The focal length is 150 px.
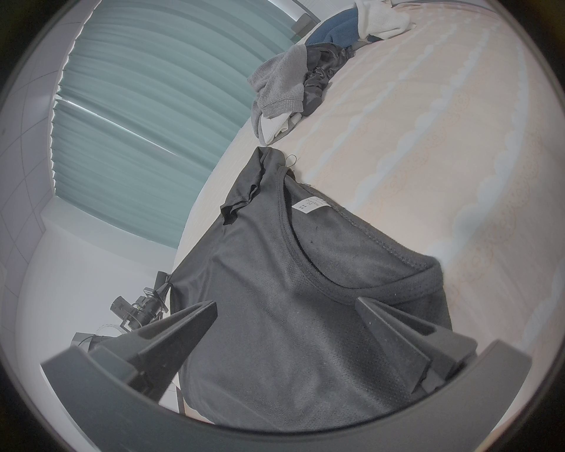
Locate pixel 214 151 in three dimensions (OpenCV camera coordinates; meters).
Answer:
(-0.700, -0.775, 1.401)

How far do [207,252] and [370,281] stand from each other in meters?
0.372

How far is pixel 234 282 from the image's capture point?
21.3cm

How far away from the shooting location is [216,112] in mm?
1133

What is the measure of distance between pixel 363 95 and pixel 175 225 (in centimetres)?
247.9

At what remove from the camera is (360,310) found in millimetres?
82

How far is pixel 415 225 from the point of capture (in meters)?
0.079

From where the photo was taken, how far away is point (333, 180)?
14.8cm

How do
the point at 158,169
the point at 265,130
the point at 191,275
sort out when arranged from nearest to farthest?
the point at 265,130 < the point at 191,275 < the point at 158,169

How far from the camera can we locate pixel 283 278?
141 mm

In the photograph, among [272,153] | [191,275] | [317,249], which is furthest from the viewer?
[191,275]

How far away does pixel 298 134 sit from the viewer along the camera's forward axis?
243 mm

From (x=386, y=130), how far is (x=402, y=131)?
1.7 cm

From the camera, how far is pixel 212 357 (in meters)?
0.184

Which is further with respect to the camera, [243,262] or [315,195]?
[243,262]

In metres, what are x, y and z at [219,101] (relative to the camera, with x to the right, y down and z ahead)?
(-0.553, -1.119, 1.064)

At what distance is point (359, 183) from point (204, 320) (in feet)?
0.506

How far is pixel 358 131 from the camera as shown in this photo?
142 millimetres

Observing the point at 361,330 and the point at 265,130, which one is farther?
the point at 265,130

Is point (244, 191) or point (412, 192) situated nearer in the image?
point (412, 192)

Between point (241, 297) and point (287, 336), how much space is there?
0.095m

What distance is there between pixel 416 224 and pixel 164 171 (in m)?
2.005

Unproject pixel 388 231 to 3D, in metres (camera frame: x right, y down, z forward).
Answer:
(0.074, 0.003, 0.092)
